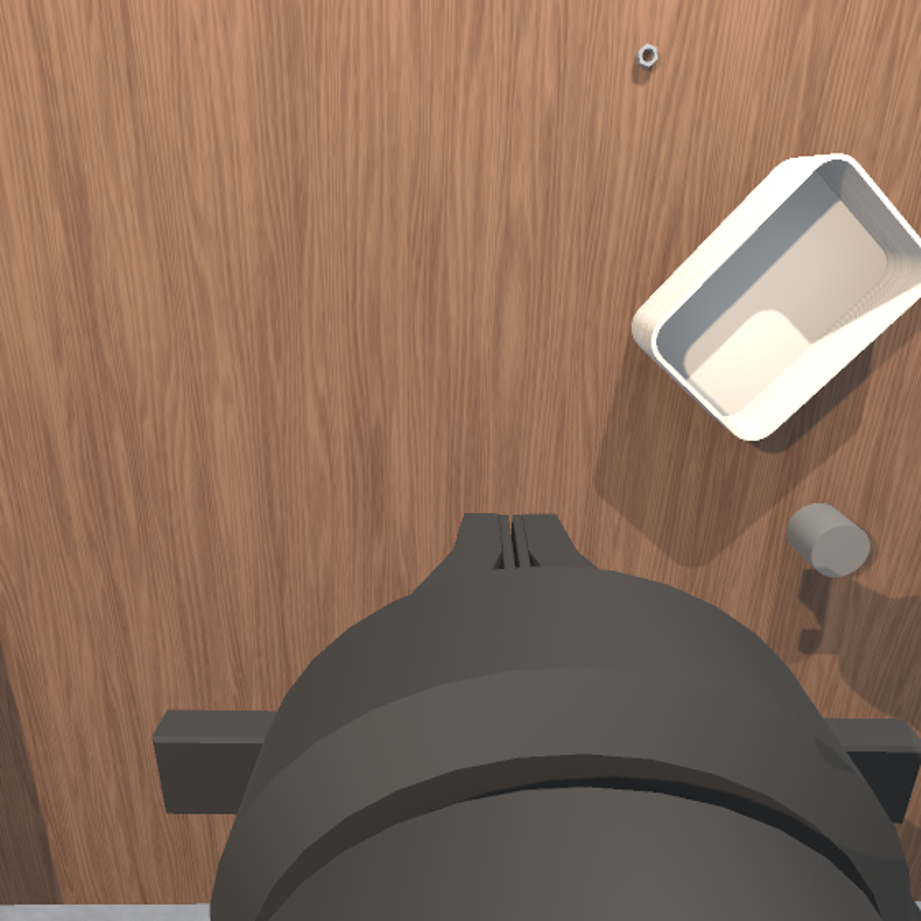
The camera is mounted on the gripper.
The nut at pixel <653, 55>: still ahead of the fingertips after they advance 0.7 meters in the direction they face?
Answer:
No.
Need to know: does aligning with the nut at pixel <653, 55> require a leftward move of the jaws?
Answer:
No.
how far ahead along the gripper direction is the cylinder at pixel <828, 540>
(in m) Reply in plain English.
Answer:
0.266 meters.
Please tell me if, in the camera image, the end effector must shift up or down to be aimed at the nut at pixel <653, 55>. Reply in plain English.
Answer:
Should be up.
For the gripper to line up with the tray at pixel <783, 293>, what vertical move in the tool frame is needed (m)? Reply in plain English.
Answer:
It's 0.017 meters up.
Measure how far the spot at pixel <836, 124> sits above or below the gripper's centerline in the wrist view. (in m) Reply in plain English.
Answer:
Roughly 0.109 meters up.
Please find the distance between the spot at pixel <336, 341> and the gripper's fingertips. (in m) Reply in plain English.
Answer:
roughly 0.303 meters
